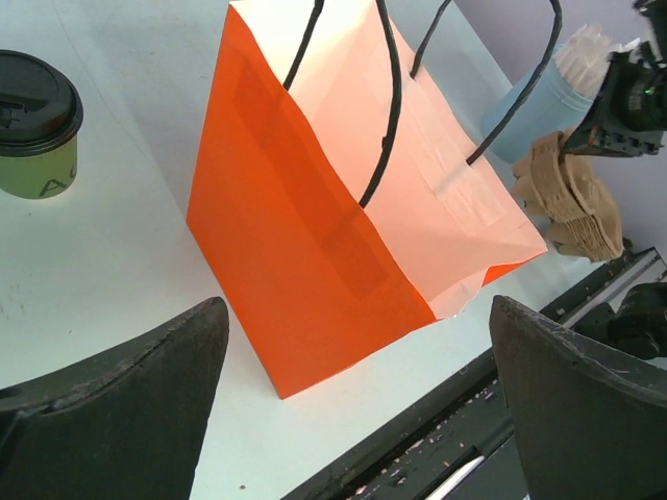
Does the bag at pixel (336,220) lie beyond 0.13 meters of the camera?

Yep

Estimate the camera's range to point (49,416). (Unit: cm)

7 centimeters

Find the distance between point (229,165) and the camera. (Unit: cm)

33 centimeters

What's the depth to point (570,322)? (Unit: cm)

62 centimeters

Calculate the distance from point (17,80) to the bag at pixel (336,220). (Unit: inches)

11 inches

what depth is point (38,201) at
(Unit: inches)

17 inches

